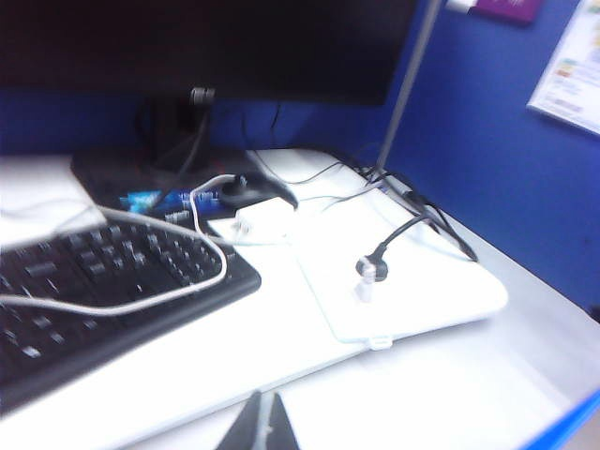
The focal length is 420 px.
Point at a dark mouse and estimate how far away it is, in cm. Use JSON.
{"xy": [250, 187], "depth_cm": 56.0}
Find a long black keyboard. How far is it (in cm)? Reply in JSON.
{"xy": [119, 262], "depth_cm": 39.4}
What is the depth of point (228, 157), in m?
0.692
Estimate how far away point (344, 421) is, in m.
0.404
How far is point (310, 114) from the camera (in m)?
0.802
